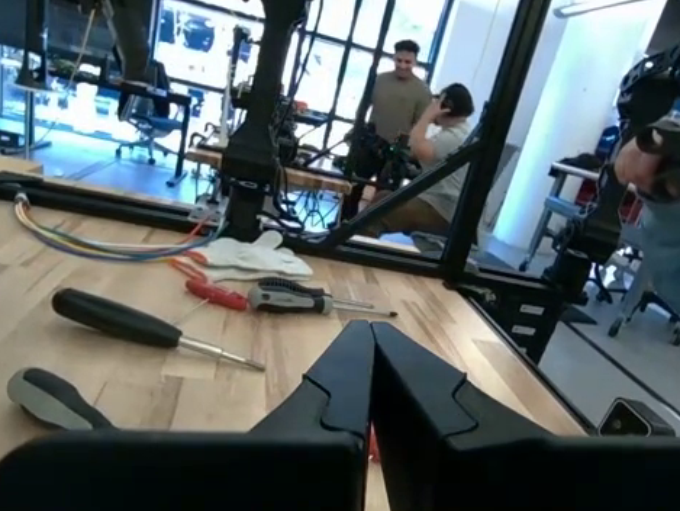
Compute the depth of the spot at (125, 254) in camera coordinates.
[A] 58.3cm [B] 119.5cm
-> [A]
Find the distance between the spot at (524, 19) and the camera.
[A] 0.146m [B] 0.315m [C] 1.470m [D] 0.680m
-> [D]
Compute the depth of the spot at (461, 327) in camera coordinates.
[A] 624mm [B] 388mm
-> [A]
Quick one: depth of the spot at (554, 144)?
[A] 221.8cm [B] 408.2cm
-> [B]
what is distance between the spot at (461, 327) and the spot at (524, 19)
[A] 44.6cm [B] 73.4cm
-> [A]
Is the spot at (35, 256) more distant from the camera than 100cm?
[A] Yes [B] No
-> [B]
